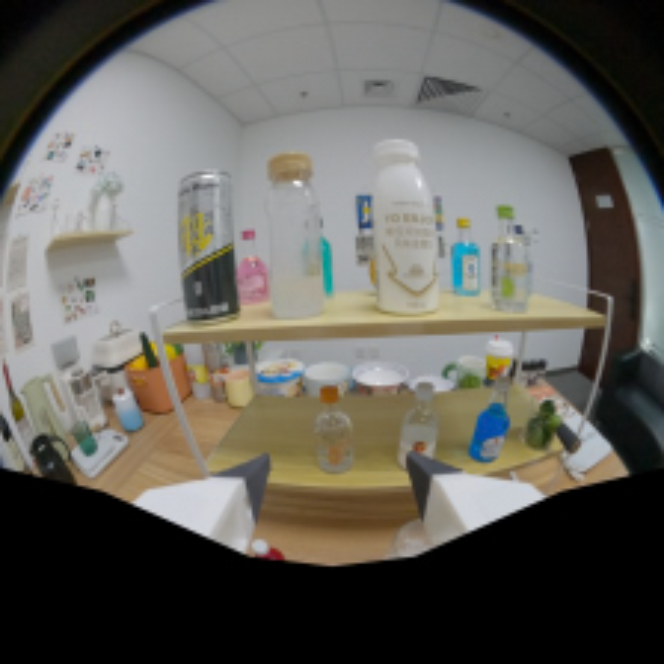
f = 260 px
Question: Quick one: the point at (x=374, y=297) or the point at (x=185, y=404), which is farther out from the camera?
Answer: The point at (x=185, y=404)

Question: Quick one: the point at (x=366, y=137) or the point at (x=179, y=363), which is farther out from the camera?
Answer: The point at (x=366, y=137)

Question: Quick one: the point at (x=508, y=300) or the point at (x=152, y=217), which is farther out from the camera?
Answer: The point at (x=152, y=217)

